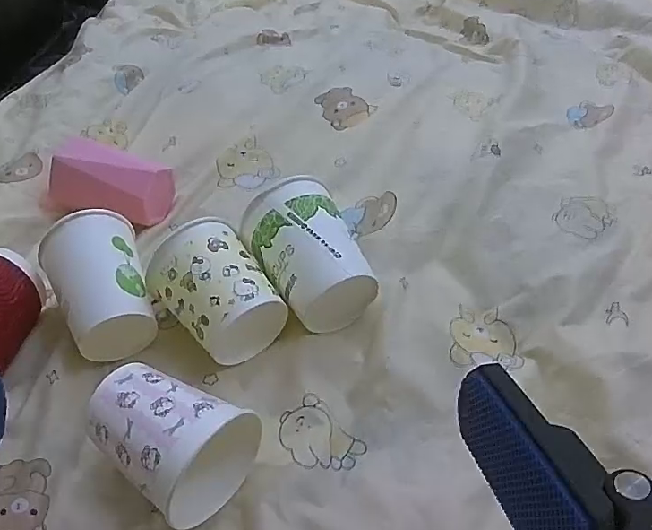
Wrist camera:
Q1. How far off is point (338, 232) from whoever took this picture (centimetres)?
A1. 34

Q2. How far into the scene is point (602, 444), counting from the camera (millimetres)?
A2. 273

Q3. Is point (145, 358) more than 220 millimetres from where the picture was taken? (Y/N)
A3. Y.

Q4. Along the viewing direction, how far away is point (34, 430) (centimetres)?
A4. 30

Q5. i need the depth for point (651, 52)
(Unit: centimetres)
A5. 55

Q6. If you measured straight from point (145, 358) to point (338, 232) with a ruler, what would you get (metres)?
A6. 0.15

